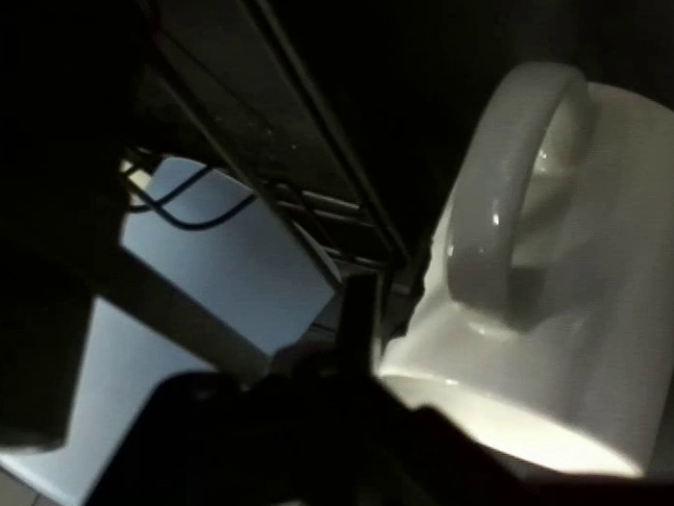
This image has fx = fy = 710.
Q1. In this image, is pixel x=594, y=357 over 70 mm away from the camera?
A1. yes

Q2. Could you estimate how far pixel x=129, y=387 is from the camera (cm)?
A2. Close to 25.4 cm.

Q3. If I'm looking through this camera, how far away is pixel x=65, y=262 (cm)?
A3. I'd estimate 12.5 cm.

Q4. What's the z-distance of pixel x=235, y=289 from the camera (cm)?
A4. It's 27.0 cm away.

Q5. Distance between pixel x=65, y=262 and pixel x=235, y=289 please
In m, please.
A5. Estimated: 0.145 m.

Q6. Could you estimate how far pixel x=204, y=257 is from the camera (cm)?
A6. 26.8 cm or so.

